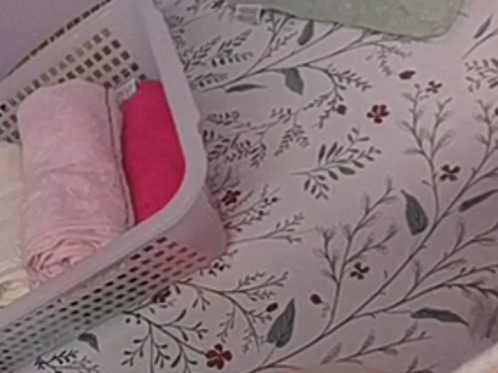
- the cloth seen at (x=74, y=202) width across: 6.6 cm
- the basket distance from lens: 52.4 cm
- distance from camera to the cloth seen at (x=74, y=202): 36.2 cm
